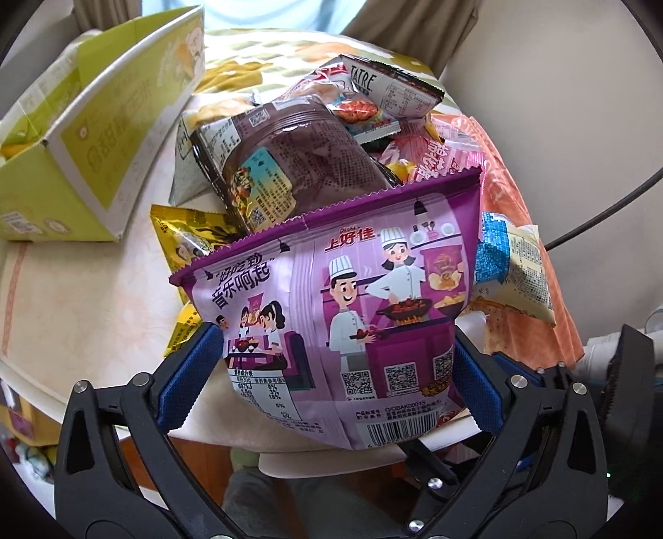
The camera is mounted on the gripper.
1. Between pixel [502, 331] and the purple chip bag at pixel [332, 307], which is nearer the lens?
the purple chip bag at pixel [332, 307]
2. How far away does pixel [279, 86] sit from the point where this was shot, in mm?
591 millimetres
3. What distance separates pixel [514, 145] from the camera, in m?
0.692 metres
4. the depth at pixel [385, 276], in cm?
7.7 centimetres
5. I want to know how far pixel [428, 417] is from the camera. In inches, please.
3.2 inches
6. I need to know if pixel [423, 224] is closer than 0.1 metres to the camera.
yep
